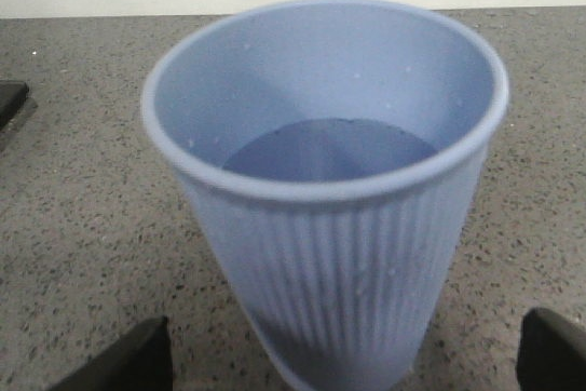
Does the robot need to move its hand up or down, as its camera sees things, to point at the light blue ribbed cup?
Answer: up
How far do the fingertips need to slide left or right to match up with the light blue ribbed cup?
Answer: 4 millimeters to the left
